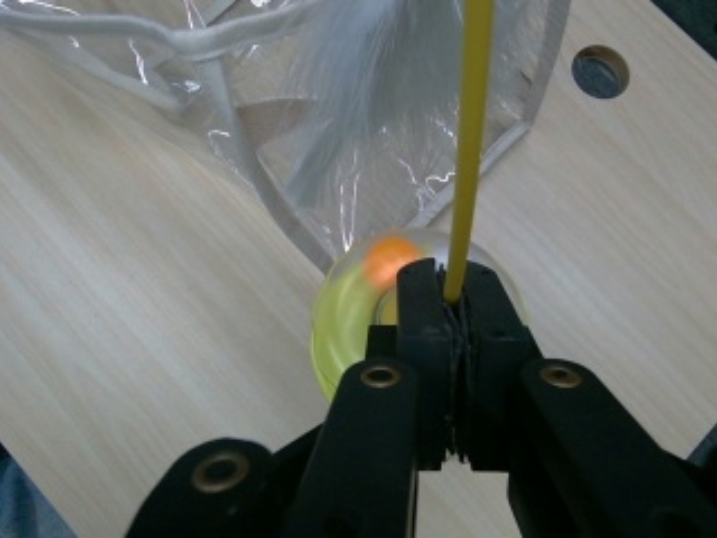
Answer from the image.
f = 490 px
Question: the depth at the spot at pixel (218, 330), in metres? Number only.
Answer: 0.35

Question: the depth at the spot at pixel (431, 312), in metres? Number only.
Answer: 0.09

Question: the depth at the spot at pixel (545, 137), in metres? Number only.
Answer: 0.37

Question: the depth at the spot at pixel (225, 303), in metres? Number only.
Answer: 0.36

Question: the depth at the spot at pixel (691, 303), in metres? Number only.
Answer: 0.35

